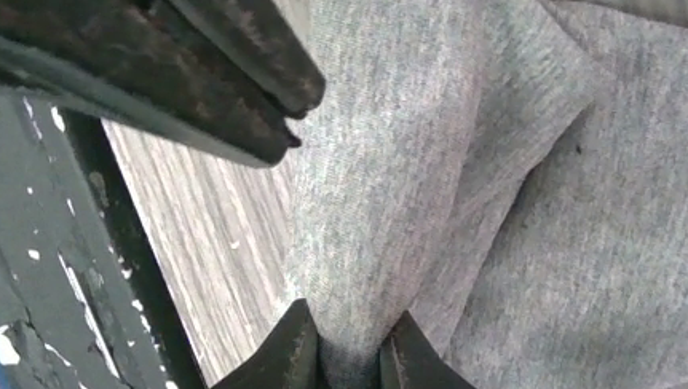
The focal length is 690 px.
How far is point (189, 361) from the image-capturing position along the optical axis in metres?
0.196

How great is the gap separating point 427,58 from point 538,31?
2.2 cm

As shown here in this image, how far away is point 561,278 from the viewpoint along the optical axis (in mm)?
149

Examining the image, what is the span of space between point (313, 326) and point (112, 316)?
98 millimetres

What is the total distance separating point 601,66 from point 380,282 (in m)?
0.061

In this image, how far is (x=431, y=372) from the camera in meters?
0.099

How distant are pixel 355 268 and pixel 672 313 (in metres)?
0.072

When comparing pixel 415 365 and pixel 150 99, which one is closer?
pixel 150 99

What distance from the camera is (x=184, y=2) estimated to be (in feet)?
0.210

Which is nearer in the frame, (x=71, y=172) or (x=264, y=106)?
(x=264, y=106)

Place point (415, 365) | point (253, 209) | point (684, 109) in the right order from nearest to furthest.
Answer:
point (415, 365) → point (684, 109) → point (253, 209)

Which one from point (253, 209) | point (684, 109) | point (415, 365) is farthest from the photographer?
point (253, 209)

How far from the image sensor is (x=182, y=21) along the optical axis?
6.6 cm

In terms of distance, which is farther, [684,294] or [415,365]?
[684,294]

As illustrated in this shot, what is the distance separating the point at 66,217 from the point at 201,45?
0.464 feet

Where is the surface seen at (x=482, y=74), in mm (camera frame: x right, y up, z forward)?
(26, 23, 131)

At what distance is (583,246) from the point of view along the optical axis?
0.146 m

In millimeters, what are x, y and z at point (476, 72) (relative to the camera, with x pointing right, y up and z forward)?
(25, 23, 129)

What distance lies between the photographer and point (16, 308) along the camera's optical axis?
0.679 feet

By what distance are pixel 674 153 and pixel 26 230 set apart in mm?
169

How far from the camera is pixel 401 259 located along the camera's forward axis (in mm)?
127

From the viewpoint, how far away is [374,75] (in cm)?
13.1

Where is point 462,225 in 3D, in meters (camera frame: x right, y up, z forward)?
(0.025, -0.007, 0.143)
